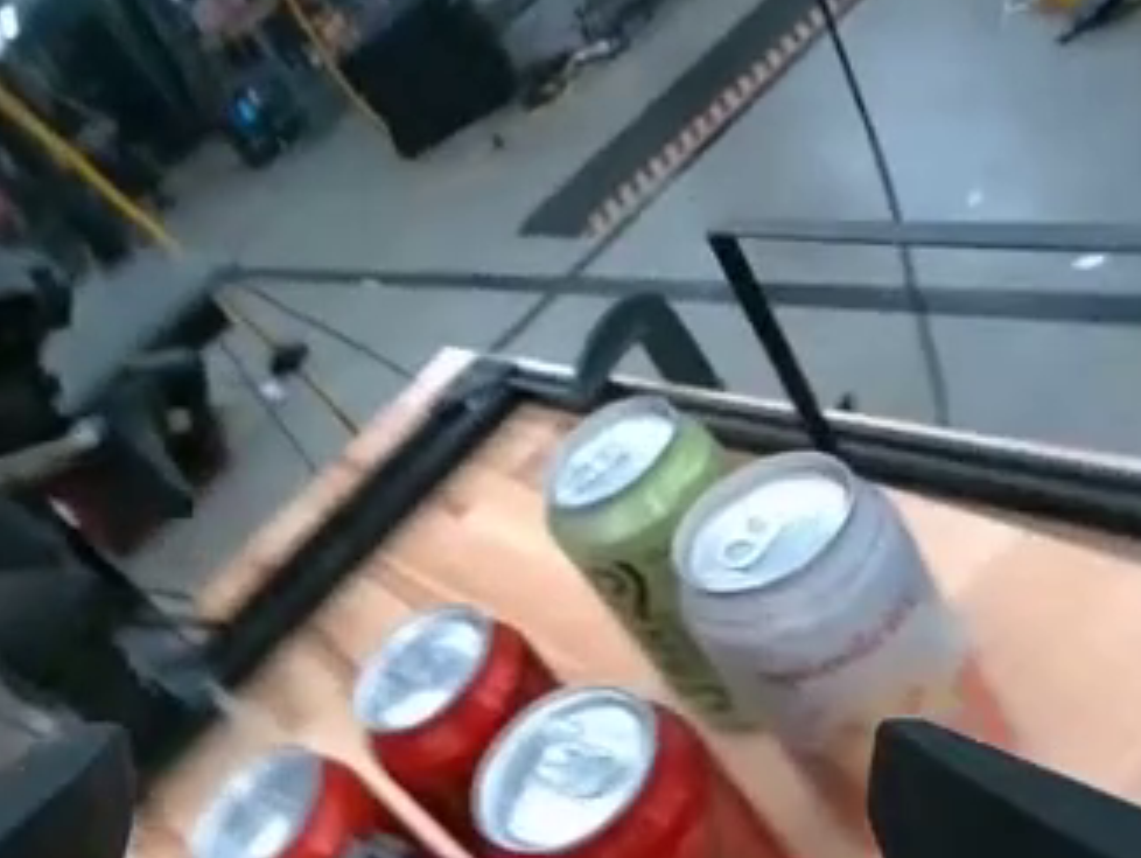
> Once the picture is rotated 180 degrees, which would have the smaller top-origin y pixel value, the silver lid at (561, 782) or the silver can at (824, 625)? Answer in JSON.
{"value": "the silver lid"}
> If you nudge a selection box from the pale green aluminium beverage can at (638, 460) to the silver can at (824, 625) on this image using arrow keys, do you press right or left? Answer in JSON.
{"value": "right"}
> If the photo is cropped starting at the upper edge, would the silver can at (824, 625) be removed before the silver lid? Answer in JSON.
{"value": "yes"}
